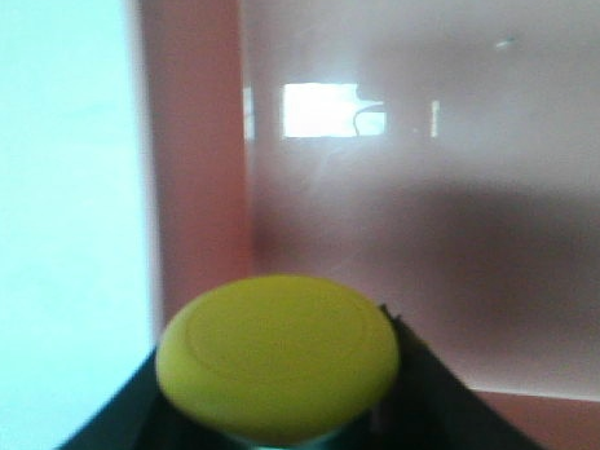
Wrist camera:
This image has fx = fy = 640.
In camera coordinates, point <233, 109> has a depth of 9.5 inches.
The depth of point <375, 411> is 3.9 inches.
From where the picture was taken, point <373, 91> is about 10.4 inches away.
The segment joining point <413, 162> and point <65, 153> has a length of 6.2 inches.
